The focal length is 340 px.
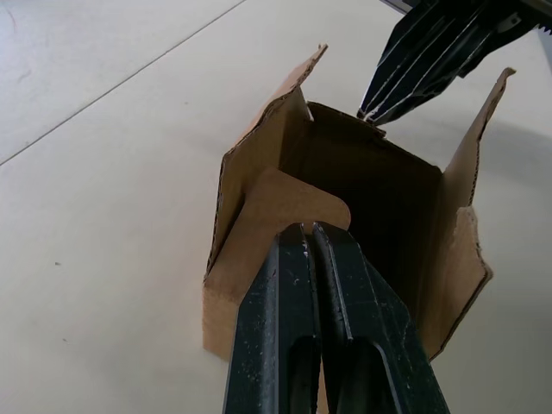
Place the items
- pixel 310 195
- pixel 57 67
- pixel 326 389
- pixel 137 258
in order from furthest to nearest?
pixel 57 67
pixel 137 258
pixel 310 195
pixel 326 389

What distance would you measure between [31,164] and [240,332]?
0.204 m

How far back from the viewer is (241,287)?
99 millimetres

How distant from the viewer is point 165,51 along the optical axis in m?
0.294

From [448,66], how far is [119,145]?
0.625ft

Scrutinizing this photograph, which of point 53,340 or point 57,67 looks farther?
point 57,67

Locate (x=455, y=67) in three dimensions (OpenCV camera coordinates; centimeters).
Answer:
(6.8, -5.2, 12.6)

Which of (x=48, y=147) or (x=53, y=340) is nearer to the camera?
(x=53, y=340)

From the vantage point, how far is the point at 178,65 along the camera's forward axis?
0.283 m

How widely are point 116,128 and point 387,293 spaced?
0.218 meters

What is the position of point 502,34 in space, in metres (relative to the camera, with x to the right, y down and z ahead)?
(0.086, -0.065, 0.127)

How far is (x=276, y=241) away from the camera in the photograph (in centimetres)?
7.7

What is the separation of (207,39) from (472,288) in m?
0.317

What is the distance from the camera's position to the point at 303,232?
0.083 m

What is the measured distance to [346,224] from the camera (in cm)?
11.3

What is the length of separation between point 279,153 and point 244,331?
86 mm

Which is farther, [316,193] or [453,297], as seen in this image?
[316,193]

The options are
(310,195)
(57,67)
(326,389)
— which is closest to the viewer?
(326,389)

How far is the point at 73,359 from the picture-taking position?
13.5cm

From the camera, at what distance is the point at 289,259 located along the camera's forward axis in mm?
71

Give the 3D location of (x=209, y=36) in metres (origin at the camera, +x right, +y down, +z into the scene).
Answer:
(-0.063, -0.161, 0.320)

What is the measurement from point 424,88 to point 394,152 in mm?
31

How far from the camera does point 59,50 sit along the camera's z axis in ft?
0.892
